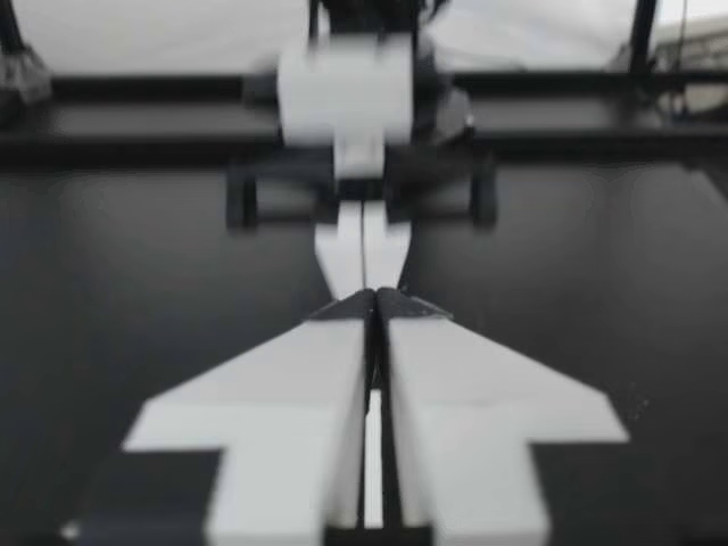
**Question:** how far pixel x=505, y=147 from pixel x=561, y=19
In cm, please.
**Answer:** It comes to 26.6 centimetres.

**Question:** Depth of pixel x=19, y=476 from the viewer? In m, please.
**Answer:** Maybe 0.414 metres.

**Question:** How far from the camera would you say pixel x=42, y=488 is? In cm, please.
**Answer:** It's about 40.7 centimetres away.

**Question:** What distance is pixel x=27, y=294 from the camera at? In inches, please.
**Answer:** I'd estimate 21.6 inches.

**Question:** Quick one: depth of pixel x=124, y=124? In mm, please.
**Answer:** 791 millimetres from the camera.

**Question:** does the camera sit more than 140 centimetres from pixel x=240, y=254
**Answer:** No

